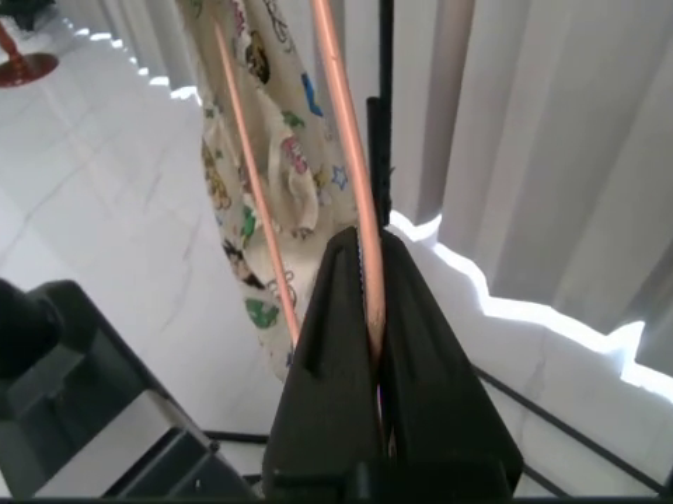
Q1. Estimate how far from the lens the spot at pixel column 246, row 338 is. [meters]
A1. ~1.32 m

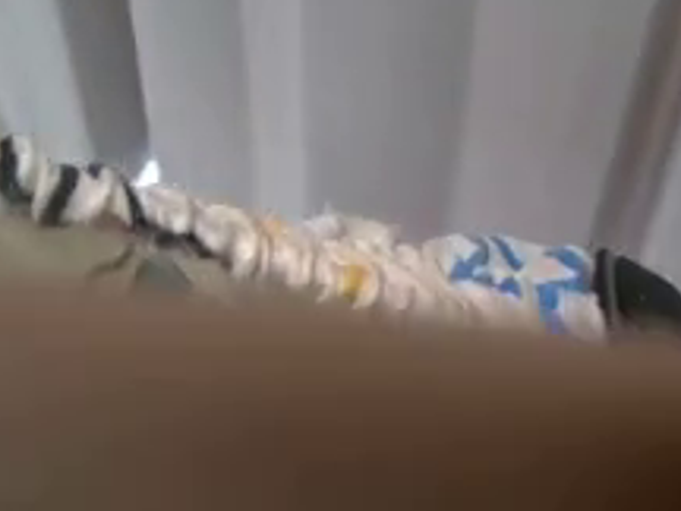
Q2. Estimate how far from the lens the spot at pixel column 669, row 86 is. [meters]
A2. ~0.91 m

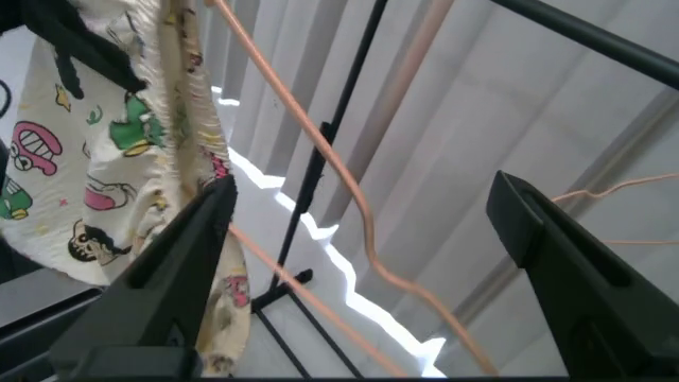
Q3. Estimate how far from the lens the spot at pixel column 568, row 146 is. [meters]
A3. ~0.81 m

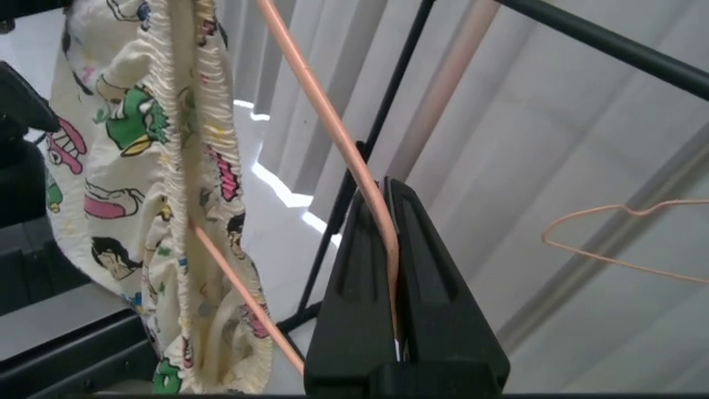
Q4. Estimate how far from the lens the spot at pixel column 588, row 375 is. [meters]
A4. ~0.91 m

